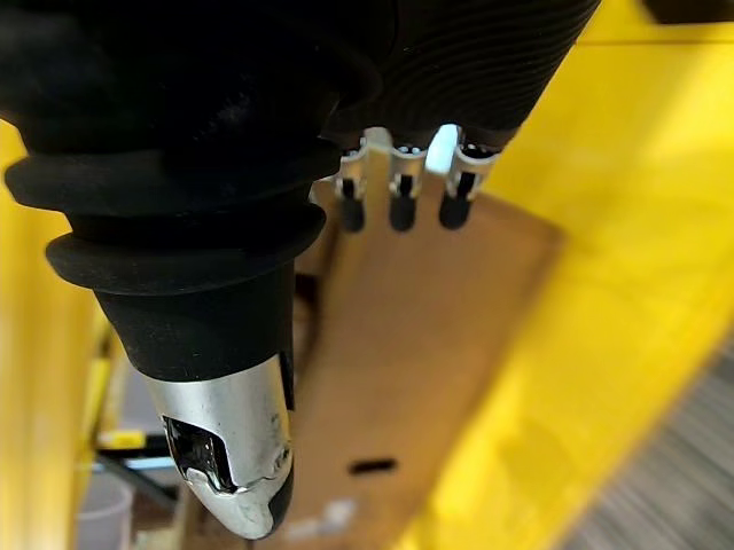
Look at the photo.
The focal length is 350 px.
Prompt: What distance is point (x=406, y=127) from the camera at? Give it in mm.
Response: Point (x=406, y=127) sits about 96 millimeters away.

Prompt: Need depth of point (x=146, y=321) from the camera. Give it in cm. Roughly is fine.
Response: The depth is 6 centimeters.

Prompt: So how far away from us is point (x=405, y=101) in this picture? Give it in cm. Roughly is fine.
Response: Somewhere near 9 centimeters.

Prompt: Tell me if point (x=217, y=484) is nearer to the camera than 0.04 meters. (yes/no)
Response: No.

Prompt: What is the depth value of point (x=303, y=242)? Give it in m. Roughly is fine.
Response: Depth: 0.06 meters.

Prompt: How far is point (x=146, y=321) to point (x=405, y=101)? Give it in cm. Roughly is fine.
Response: The distance is about 8 centimeters.

